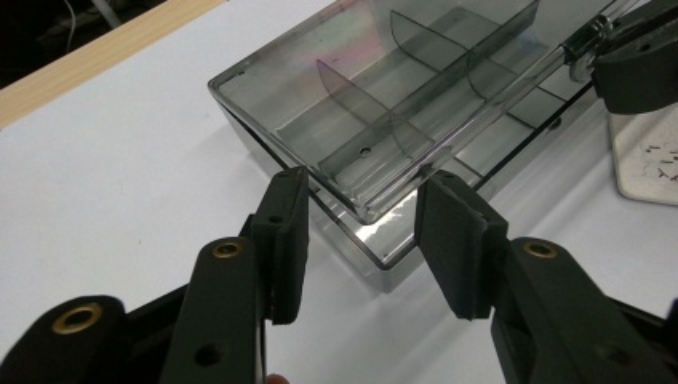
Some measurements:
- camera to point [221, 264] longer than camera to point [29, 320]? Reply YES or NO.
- NO
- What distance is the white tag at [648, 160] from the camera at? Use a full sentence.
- From where the picture was taken, the white tag at [648, 160] is about 0.158 m away.
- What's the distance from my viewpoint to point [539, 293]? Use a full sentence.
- Point [539, 293] appears at a camera distance of 0.058 m.
